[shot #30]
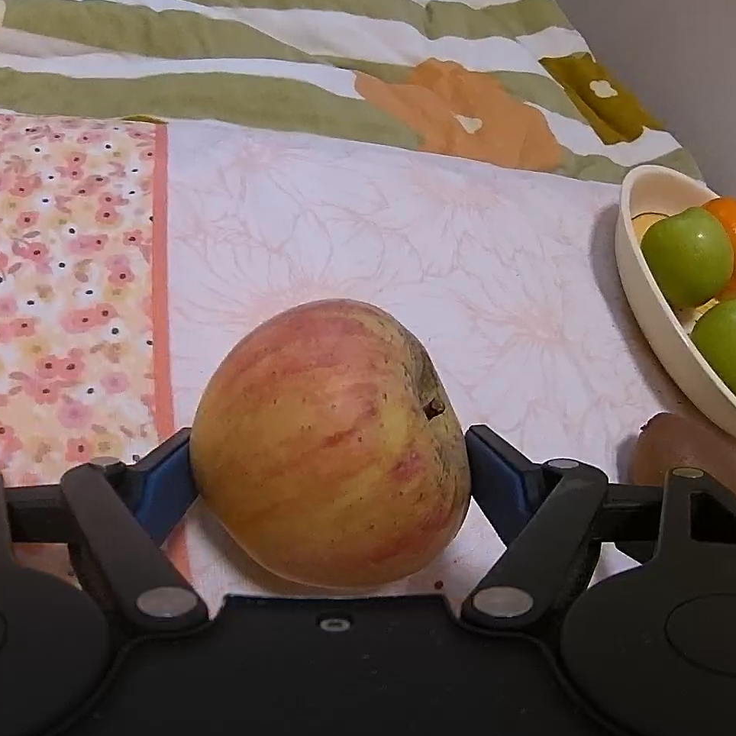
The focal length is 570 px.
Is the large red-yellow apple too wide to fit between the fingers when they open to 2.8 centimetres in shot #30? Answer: yes
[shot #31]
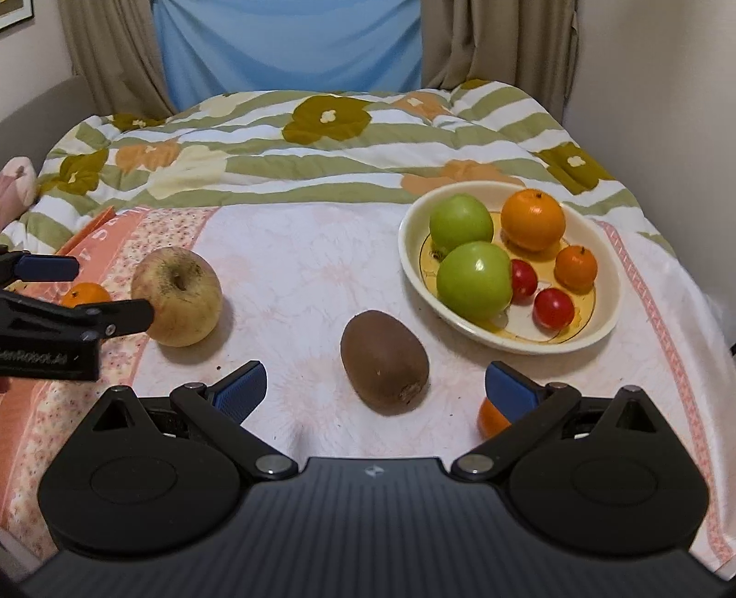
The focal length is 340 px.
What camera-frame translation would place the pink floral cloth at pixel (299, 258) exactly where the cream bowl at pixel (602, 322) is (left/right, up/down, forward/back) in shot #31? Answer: 23.8 centimetres to the right, 5.2 centimetres down and 8.6 centimetres back
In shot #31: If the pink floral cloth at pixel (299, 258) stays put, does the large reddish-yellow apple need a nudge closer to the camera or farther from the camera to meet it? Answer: farther
